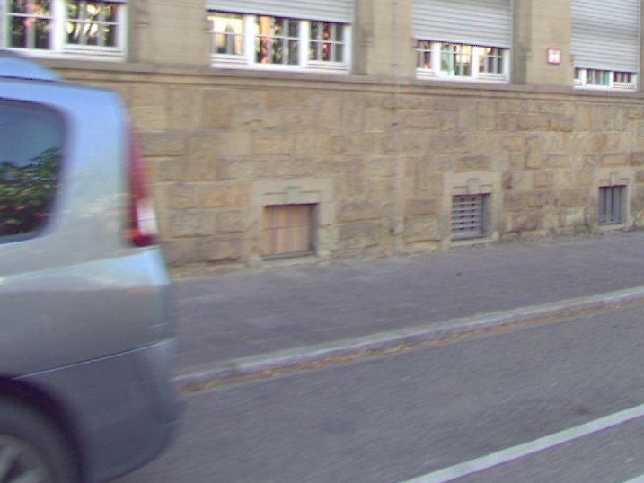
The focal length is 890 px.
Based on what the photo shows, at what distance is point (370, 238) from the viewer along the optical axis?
983 cm

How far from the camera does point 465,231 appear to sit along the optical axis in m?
10.9

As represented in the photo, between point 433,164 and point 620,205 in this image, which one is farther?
point 620,205

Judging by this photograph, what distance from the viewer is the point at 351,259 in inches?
378

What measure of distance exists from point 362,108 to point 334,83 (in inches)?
19.0

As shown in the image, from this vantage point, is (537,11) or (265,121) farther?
(537,11)

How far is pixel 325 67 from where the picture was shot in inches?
379

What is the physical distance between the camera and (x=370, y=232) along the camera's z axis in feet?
32.2

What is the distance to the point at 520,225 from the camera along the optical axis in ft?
37.1

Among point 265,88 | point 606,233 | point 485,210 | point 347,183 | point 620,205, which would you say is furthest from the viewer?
point 620,205

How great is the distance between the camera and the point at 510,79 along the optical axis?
11356mm

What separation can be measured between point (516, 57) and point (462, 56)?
898 mm

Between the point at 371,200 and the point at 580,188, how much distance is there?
3717 mm

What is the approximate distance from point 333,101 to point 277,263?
5.65ft

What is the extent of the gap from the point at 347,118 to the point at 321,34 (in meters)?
0.94

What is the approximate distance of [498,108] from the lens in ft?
35.4

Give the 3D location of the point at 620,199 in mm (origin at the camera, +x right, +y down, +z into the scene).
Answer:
(4365, -577, 12831)

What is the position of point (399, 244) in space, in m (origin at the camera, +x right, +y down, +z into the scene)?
(0.88, 0.03, 10.10)

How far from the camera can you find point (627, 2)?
1266cm

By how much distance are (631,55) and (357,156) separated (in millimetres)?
5645

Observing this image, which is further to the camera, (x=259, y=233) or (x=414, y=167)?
(x=414, y=167)

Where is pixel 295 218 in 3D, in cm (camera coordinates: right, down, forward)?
(-27, -24, 947)

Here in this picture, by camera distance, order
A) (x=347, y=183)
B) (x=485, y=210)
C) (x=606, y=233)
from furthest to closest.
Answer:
(x=606, y=233)
(x=485, y=210)
(x=347, y=183)
